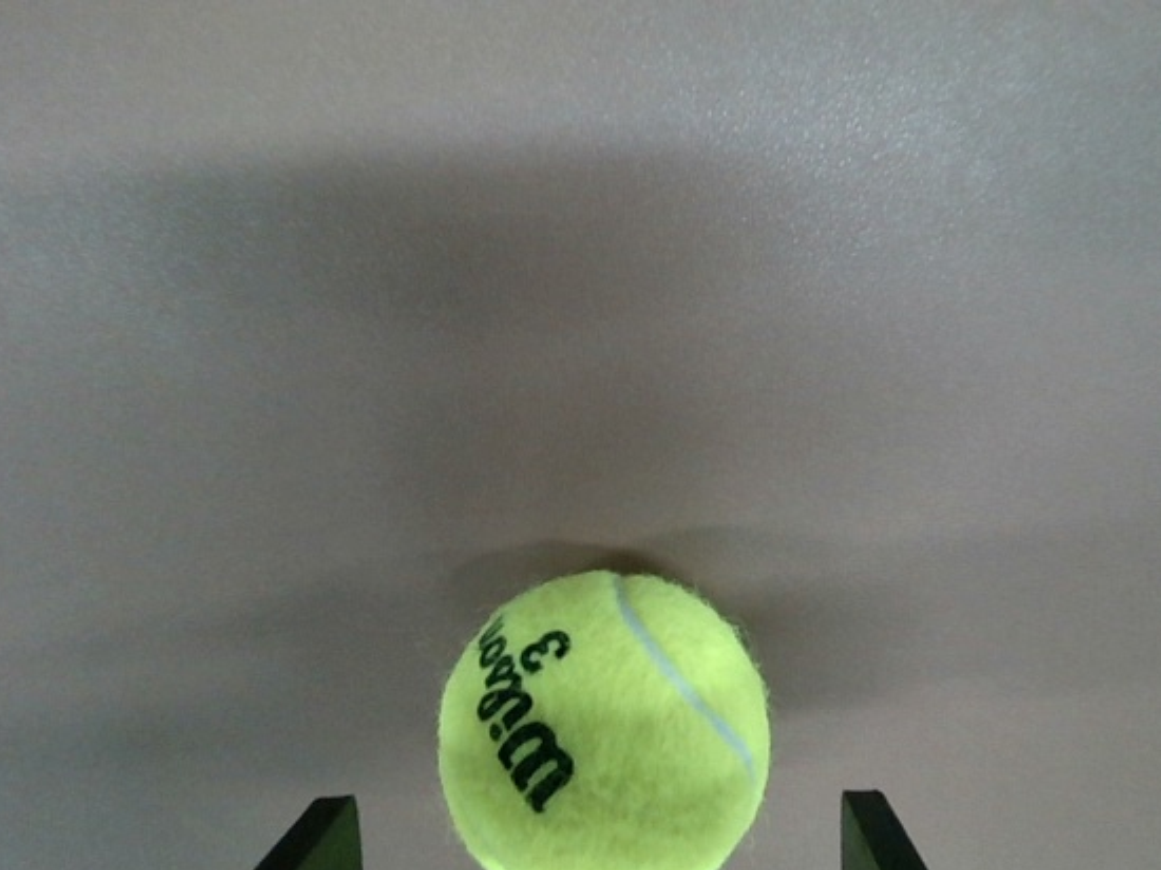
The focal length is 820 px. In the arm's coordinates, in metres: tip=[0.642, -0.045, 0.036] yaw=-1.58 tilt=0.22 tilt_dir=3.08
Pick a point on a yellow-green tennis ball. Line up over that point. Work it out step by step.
Yellow-green tennis ball: at (604, 742)
Spot straight below the gripper: (601, 807)
Offset right in the picture ≈ 0.002 m
Offset up in the picture ≈ 0.025 m
Picture right, in the arm's axes = (cos(yaw), sin(yaw)) = (cos(-1.58), sin(-1.58)) = (-0.009, -1.000)
Picture up, in the arm's axes = (-sin(yaw), cos(yaw)) = (1.000, -0.009)
Move = offset right × picture right + offset up × picture up = 0.002 × (-0.009, -1.000) + 0.025 × (1.000, -0.009) = (0.025, -0.002) m
Target = tip + move = (0.642, -0.045) + (0.025, -0.002) = (0.667, -0.047) m
Distance to move = √(0.025² + (-0.002)²) = 0.025 m
Lined up before the move (within 0.02 m)? 0.025 ≥ 0.02, so no
